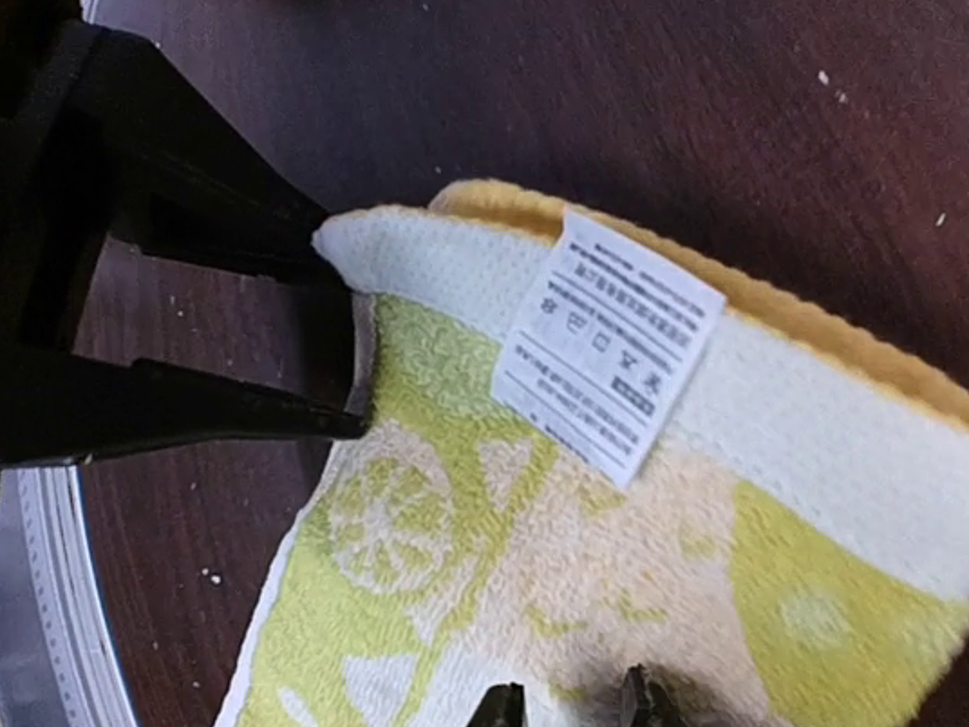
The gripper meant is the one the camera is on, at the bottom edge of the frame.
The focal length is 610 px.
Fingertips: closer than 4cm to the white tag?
no

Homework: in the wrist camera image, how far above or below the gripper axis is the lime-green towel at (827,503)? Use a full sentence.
The gripper-frame vertical offset from the gripper line to the lime-green towel comes out to 3.8cm up.

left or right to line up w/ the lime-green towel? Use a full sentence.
Horizontally, the lime-green towel is offset from the gripper to the right.

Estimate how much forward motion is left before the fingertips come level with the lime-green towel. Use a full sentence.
In the gripper's forward direction, the gap from the tips to the lime-green towel measures 0.5cm.

